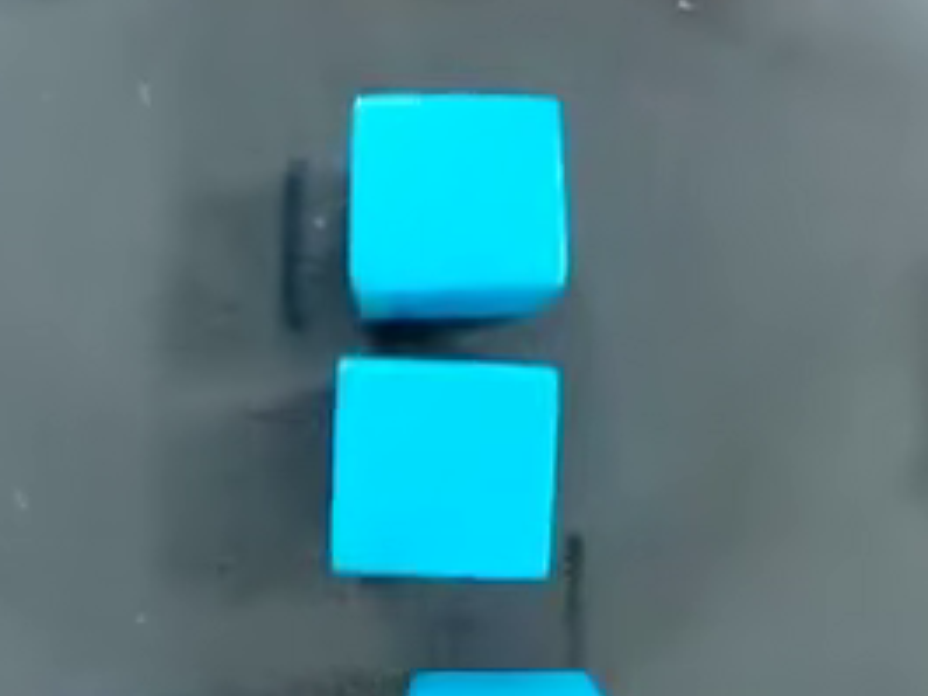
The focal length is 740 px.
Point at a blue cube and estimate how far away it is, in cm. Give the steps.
Pixel: (453, 173)
Opposite edges: (351, 208), (565, 208)
Span in pixels = 565 - 351 = 214 px
Real span ~ 3.0 cm
Depth = focal length * real span / span in pixels = 740 * 3.0 / 214 = 10.4 cm
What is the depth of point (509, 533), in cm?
10.2
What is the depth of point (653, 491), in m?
0.134
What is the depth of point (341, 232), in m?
0.126
